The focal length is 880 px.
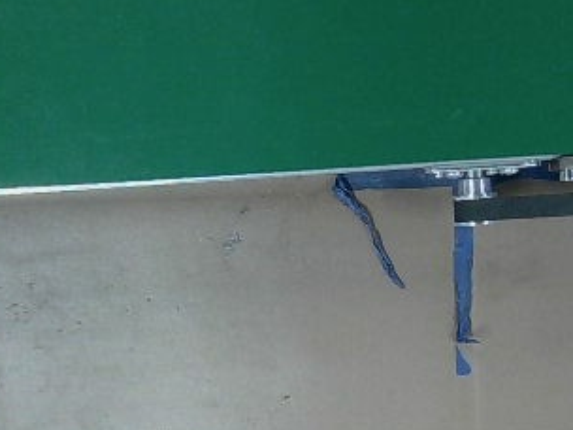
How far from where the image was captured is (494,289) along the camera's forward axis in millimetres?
441

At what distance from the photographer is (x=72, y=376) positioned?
0.464 metres

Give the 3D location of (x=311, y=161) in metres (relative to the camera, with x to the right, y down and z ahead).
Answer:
(0.011, -0.023, 0.377)

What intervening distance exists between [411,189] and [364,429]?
127mm

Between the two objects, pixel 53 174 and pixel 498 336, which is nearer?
pixel 53 174

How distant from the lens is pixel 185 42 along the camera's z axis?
0.385 meters

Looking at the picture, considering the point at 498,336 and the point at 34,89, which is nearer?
the point at 34,89

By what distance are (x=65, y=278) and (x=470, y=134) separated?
0.223 metres

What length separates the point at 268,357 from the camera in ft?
1.487

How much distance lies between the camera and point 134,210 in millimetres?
460

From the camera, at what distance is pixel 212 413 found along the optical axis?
45.6 cm

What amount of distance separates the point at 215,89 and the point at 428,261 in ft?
0.463

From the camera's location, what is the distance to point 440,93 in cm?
37.3

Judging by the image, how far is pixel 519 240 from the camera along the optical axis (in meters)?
0.439

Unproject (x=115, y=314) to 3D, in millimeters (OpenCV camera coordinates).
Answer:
(-88, 52, 461)

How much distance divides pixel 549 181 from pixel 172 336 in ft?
0.677

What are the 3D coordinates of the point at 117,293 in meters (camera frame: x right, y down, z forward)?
(-0.087, 0.041, 0.461)

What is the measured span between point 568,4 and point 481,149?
0.231 feet

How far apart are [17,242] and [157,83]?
0.441 feet

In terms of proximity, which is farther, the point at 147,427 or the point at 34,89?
the point at 147,427

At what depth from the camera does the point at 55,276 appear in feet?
1.523
